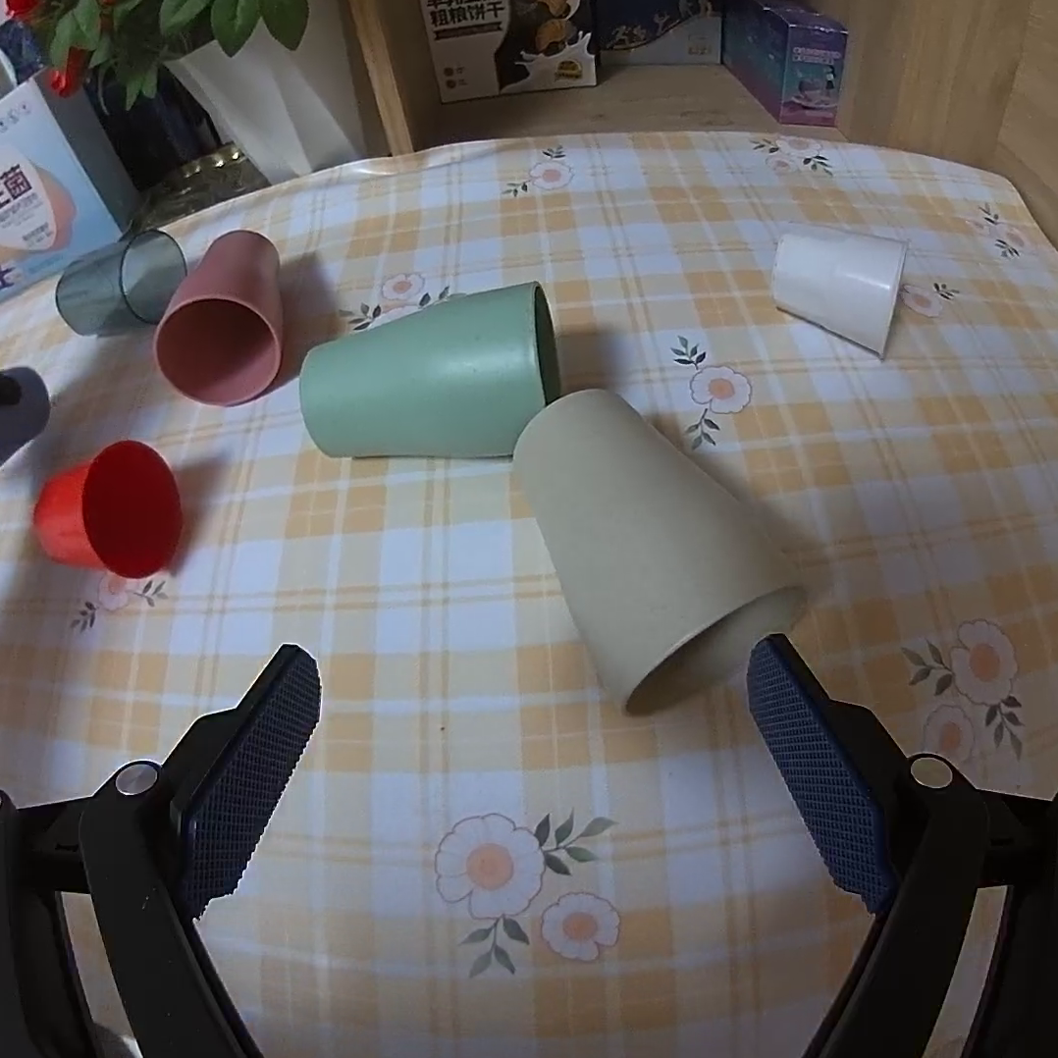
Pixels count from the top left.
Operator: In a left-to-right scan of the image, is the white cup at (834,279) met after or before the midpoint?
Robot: after
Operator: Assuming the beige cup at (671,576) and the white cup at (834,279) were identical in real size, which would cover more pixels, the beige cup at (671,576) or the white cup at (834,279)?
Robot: the beige cup
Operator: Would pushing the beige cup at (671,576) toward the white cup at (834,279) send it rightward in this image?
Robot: yes
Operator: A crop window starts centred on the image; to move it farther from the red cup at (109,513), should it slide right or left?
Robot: right
